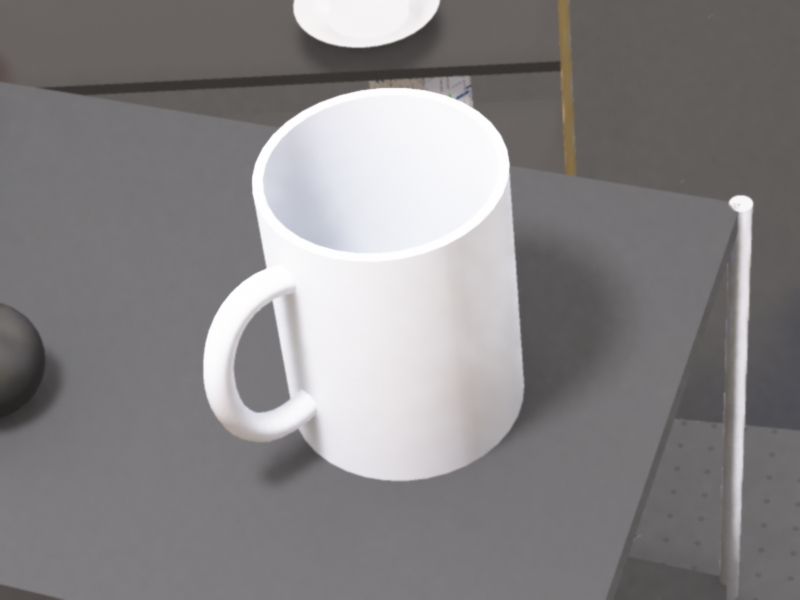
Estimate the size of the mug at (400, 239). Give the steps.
Actual size ≈ 13.5 cm
Edge pixels: (338, 465), (441, 95)
Size in the image = √((441 - 338)² + (465 - 95)²) = 384 px
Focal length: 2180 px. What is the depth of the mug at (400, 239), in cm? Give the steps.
Distance = focal length × actual size / size in the image = 2180 × 13.5 / 384 = 76.6 cm
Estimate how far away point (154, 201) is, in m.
0.877
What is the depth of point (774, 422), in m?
2.327
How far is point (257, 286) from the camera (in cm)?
70.3
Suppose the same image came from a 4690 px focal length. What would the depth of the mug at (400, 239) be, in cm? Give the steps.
Distance = focal length × actual size / size in the image = 4690 × 13.5 / 384 = 164.9 cm
